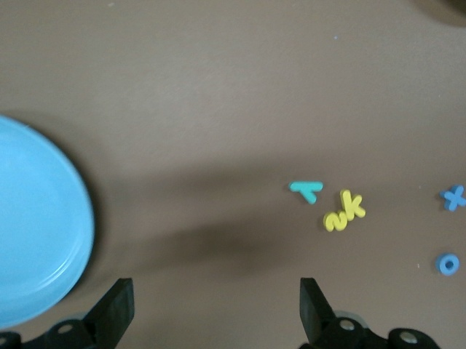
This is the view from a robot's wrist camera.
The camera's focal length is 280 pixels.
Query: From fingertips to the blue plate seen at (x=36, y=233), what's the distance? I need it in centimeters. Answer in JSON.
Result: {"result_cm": 20.7}
